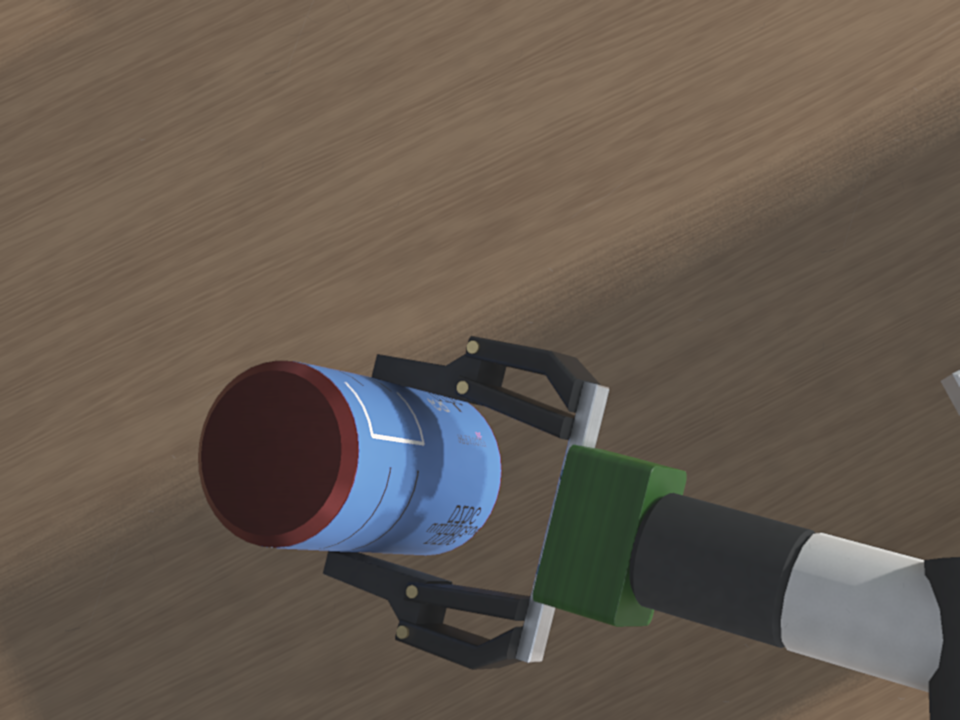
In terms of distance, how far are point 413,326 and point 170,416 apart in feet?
0.76

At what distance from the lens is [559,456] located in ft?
5.79

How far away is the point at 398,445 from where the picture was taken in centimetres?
70.5

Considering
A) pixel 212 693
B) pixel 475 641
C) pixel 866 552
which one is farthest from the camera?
pixel 212 693

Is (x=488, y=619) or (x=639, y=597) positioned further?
(x=488, y=619)

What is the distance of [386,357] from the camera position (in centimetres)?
73.1

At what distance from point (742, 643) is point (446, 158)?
1.680 feet

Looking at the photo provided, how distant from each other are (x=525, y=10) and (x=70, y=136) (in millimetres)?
435

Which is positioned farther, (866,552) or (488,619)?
(488,619)

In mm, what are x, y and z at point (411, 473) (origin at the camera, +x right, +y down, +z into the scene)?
(-25, 41, 713)

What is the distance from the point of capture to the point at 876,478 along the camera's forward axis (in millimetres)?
1763

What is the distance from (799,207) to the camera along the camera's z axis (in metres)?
1.80

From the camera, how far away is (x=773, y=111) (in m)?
1.82

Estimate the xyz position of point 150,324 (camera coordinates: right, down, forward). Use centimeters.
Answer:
(-29.7, -3.2, 177.9)

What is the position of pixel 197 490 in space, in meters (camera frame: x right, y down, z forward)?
(-0.252, 0.116, 1.756)

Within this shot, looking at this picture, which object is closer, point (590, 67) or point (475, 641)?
point (475, 641)

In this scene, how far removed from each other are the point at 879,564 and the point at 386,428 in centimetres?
17.9

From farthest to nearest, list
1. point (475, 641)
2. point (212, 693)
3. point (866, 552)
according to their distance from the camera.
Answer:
point (212, 693)
point (475, 641)
point (866, 552)

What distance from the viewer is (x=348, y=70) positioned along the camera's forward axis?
71.57 inches

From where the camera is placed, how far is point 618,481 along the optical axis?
2.219 feet

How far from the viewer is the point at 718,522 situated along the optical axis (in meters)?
0.66

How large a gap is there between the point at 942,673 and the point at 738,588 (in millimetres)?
72

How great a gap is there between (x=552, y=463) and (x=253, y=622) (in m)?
0.30
